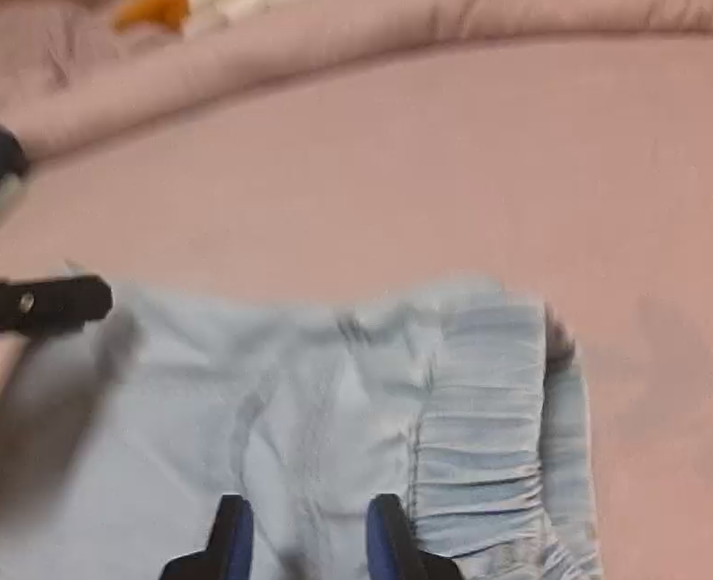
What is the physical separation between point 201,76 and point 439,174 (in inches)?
15.51

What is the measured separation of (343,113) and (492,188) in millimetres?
179

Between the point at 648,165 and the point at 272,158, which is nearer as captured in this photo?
the point at 648,165

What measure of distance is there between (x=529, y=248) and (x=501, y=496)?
5.04 inches

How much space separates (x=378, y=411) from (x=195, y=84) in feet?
1.729

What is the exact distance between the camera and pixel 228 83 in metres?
0.569

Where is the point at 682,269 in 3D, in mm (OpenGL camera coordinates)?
(129, 12, -195)

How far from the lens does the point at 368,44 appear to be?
52.5cm

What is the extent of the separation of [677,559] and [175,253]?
0.287 metres

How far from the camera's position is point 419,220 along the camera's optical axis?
261mm

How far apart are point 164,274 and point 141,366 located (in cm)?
8.6

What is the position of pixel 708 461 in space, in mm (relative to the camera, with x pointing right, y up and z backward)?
(105, -46, -135)

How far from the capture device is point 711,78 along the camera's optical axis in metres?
0.326

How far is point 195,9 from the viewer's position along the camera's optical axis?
0.734m

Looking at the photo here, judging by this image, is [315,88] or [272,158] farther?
[315,88]

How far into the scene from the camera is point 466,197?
265 mm

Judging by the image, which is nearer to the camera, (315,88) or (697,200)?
(697,200)

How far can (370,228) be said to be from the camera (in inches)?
10.56

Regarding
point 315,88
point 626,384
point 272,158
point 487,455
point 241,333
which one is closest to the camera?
point 487,455

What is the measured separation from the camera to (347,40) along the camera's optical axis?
0.529 m

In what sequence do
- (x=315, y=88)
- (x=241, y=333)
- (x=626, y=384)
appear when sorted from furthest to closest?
(x=315, y=88), (x=241, y=333), (x=626, y=384)

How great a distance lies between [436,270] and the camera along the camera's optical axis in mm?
231

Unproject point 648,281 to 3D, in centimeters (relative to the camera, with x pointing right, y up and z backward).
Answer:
(11.2, 0.6, -19.5)
